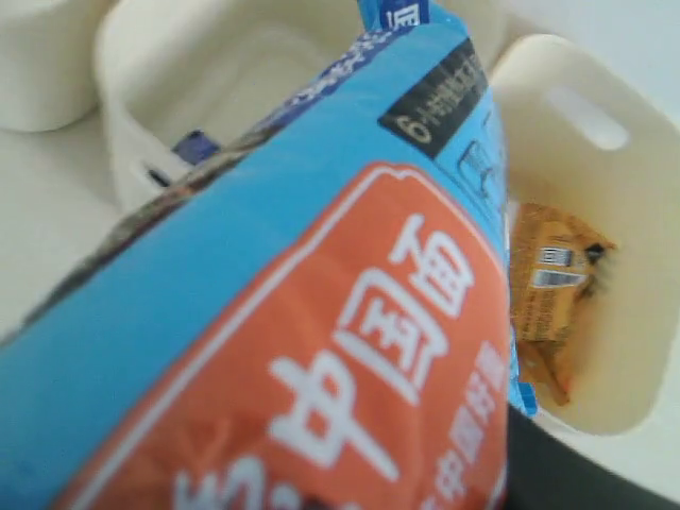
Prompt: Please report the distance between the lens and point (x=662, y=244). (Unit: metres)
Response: 0.361 m

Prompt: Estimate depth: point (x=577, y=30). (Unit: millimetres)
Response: 361 mm

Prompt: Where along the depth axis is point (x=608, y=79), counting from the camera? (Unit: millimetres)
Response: 367 mm

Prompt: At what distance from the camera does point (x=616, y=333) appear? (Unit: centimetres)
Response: 34.5 cm

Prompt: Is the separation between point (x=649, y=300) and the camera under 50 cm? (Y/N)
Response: Y

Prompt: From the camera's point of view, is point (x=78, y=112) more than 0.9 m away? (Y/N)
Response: N

